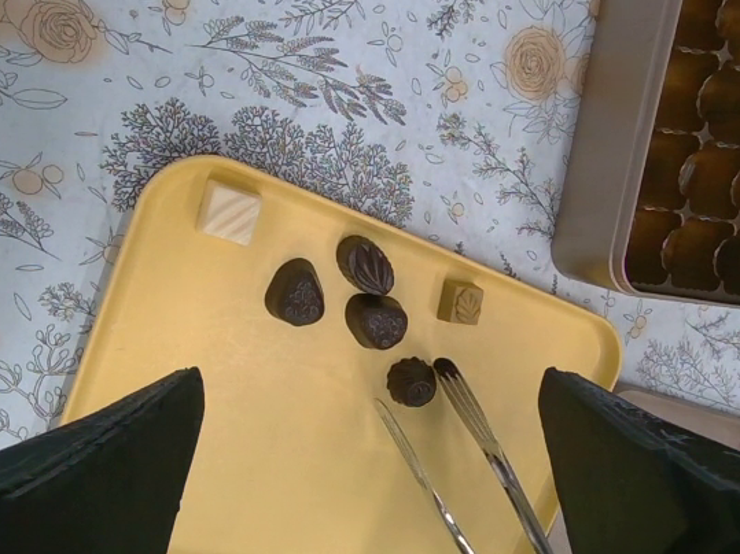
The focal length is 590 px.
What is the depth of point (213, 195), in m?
0.274
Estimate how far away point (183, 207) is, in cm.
28.1
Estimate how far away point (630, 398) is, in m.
0.413
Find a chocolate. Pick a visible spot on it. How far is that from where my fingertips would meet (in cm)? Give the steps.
Where the fingertips would meet: at (374, 385), depth ≈ 14.9 cm
Chocolate: at (293, 298), depth ≈ 29.7 cm
Ahead = object depth - fingertip depth = 29.7 - 14.9 = 14.8 cm
Right of the fingertips ≈ -4.3 cm
Down from the fingertips ≈ -2.5 cm
Total distance = √(ahead² + right² + down²) = √(14.8² + (-4.3)² + (-2.5)²) = 15.6 cm
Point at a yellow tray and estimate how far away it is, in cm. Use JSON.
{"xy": [309, 527], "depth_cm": 34.6}
